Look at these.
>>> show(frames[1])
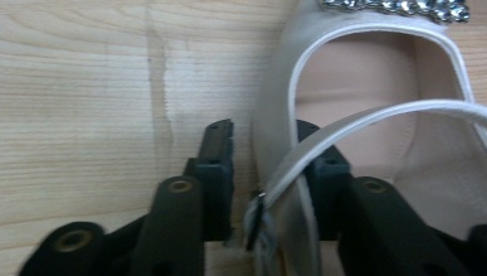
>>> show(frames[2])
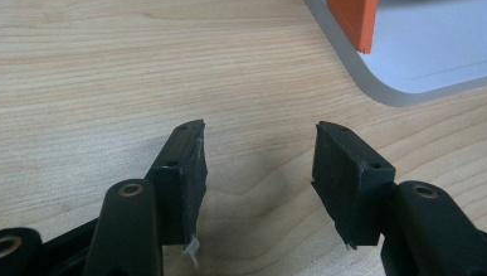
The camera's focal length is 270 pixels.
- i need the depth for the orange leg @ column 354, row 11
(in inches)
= 5.5
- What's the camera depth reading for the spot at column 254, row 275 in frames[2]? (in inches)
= 4.0
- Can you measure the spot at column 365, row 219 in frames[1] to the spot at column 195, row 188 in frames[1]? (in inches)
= 1.7
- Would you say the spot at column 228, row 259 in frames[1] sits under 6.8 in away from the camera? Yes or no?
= Yes
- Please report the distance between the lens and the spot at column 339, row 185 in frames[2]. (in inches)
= 3.2
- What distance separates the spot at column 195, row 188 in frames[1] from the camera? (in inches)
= 2.9
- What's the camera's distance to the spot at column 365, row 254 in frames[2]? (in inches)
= 4.3
